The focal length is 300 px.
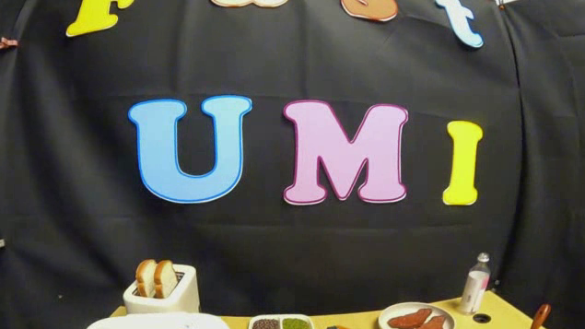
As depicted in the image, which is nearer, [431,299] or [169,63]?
[169,63]

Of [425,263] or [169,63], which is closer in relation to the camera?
[169,63]

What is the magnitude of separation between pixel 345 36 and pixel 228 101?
1.337ft

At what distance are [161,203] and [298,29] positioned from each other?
2.201 ft

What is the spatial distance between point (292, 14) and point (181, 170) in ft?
1.971

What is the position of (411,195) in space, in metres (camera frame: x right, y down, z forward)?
(0.343, 0.092, 0.793)

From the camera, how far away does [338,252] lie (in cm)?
78.3

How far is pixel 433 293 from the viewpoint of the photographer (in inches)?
31.84

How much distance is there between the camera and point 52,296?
1.947 feet

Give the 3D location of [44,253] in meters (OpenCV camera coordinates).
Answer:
(-0.727, 0.281, 0.602)

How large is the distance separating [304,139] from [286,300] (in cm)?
52.3

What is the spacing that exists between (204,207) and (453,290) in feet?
2.881

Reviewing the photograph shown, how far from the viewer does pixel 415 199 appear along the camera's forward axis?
31.32 inches

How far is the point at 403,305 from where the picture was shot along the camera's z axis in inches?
27.12

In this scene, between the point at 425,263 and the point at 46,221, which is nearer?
the point at 46,221

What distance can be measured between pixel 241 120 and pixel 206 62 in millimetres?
210

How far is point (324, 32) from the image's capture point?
2.537 ft

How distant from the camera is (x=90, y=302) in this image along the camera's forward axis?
640mm

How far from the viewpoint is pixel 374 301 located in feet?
2.577

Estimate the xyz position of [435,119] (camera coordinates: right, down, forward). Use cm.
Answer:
(42.8, -16.1, 80.1)

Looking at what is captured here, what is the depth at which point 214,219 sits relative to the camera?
734mm
